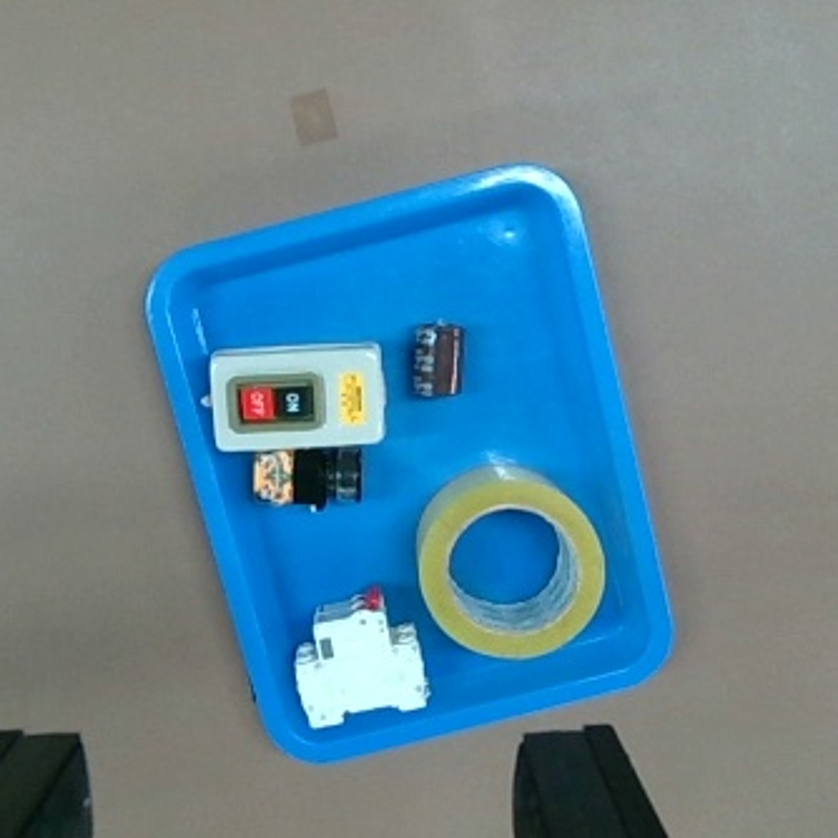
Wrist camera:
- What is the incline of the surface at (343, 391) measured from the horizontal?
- 3°
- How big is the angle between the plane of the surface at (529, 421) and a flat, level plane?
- 1°
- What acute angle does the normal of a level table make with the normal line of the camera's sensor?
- 9°
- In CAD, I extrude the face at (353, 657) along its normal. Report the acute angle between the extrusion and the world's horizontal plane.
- 84°
